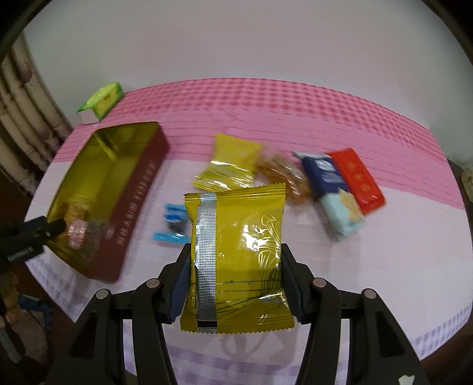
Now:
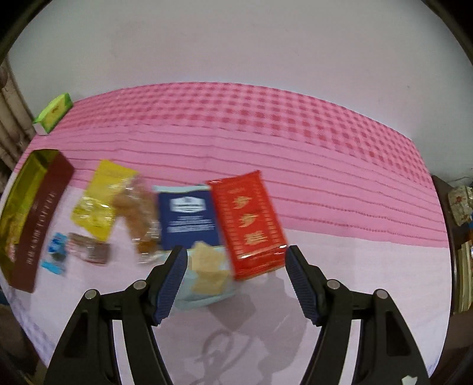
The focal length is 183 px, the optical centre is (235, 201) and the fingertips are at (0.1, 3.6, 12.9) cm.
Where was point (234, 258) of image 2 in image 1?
[358, 201]
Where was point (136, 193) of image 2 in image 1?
[277, 157]
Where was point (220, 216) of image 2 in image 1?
[343, 174]
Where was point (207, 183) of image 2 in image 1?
[326, 153]
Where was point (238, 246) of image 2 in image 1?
[358, 193]
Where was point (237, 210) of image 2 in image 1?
[350, 171]
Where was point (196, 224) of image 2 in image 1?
[334, 177]
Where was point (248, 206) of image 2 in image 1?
[355, 169]
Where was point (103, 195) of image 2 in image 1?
[236, 160]
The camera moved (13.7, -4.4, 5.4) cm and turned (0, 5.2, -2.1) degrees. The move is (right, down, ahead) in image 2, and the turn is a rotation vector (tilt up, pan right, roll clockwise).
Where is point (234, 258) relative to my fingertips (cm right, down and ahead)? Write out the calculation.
Match in image 1: (358, 201)
Lens distortion: too large to triangulate
Depth by eye ≈ 14.7 cm
Right of the camera ≈ -0.1 cm
Down from the camera ≈ 4.8 cm
Offset = (right, down, depth) − fingertips = (-0.1, 4.8, 14.7) − (0.1, 3.6, 12.9) = (-0.2, 1.2, 1.8) cm
If I closed now, would that point be between the fingertips? maybe
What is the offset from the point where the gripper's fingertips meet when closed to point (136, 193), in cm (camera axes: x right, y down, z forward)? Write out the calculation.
Match in image 1: (277, 157)
Lens distortion: too large to triangulate
Depth by eye ≈ 16.7 cm
Right of the camera ≈ -10.1 cm
Down from the camera ≈ -0.8 cm
Offset = (right, down, depth) − fingertips = (-10.1, -0.8, 16.7) − (0.1, 3.6, 12.9) = (-10.2, -4.4, 3.8) cm
If I closed now, would that point be between the fingertips? no
